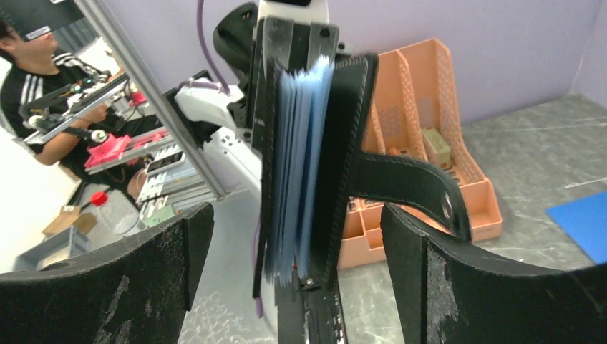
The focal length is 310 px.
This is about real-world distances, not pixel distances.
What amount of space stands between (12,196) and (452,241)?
10.189 feet

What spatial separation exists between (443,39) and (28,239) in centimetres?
298.4

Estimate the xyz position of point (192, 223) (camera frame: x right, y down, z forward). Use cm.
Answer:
(-4.8, 2.2, 12.6)

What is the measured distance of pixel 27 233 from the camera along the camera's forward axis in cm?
229.4

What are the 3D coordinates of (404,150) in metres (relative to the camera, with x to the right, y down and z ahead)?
(0.250, -0.052, 0.812)

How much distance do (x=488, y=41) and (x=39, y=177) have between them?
125.87 inches

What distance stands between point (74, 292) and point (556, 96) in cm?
107.1

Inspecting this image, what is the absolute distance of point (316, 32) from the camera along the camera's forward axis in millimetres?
226

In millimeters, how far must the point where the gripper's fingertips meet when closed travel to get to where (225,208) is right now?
761

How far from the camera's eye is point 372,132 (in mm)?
765

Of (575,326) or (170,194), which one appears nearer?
(575,326)

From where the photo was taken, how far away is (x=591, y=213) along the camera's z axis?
1.806ft

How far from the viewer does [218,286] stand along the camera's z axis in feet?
2.229

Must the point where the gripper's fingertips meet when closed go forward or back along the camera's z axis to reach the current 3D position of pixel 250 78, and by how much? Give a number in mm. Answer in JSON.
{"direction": "forward", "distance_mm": 111}

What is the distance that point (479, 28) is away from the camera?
27.77 inches

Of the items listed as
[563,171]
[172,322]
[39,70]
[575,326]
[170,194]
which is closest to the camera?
[575,326]

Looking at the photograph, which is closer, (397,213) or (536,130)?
(397,213)

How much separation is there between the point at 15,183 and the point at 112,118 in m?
1.706

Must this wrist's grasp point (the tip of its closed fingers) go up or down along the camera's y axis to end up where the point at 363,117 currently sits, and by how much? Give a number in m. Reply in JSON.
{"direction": "up", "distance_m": 0.039}

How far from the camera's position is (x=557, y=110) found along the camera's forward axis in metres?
0.774

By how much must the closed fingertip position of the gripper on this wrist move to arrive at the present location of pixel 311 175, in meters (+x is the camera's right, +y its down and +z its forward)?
(0.007, -0.017, -0.018)

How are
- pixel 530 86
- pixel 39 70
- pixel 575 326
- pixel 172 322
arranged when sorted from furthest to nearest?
pixel 39 70 → pixel 530 86 → pixel 172 322 → pixel 575 326

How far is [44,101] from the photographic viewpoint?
3.470 feet

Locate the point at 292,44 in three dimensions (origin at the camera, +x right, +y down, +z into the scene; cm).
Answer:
(-1.2, -9.1, 22.4)

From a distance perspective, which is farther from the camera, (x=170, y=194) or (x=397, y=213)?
(x=170, y=194)

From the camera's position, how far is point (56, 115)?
0.839m

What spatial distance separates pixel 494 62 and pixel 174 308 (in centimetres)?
88.1
